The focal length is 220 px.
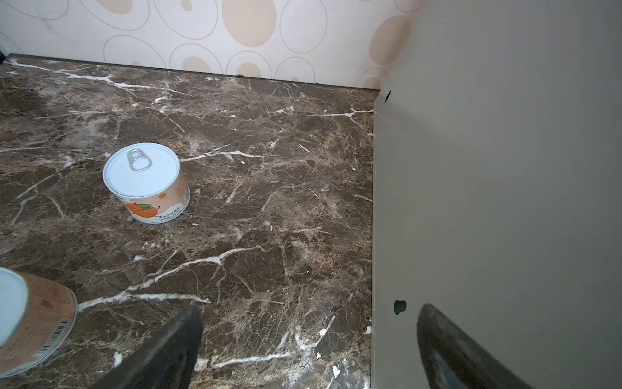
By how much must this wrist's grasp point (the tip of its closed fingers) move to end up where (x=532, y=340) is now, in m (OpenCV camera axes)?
(0.127, 0.026, 0.028)

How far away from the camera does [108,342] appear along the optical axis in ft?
0.718

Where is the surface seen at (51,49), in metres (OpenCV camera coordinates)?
(-0.467, -0.246, 0.395)

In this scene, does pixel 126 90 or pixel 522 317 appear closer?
pixel 522 317

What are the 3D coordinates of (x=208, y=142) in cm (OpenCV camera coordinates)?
(-16.9, -8.2, 36.9)

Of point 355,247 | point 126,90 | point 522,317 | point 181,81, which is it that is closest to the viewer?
point 522,317

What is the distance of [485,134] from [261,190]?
283mm

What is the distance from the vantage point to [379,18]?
0.489 meters

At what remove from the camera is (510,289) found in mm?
140

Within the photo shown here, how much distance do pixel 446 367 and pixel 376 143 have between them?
1.366 ft

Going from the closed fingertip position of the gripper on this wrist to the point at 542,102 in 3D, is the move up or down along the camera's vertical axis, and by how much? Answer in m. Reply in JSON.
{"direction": "up", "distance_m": 0.111}

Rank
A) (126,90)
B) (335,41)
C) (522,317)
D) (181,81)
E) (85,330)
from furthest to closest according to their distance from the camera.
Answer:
(335,41)
(181,81)
(126,90)
(85,330)
(522,317)

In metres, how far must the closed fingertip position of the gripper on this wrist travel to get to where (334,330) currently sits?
0.213

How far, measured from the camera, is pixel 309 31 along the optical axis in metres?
0.476

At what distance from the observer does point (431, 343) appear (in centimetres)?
8.4

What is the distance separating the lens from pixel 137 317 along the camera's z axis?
0.234 meters

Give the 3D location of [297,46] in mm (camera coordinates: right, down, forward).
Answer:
(-23, -313, 494)

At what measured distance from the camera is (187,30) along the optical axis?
422mm

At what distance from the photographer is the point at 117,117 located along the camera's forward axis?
352 millimetres

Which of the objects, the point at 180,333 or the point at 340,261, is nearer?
the point at 180,333

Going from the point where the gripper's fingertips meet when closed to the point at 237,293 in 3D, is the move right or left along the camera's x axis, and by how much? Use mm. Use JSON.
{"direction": "left", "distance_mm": 86}

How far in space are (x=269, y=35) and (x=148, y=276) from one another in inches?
18.48

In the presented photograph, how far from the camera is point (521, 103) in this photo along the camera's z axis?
165mm

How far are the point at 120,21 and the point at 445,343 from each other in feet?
1.961

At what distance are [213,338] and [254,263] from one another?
8.6 cm

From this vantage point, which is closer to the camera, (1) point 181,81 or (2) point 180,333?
(2) point 180,333

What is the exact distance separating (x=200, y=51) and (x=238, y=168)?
280 mm
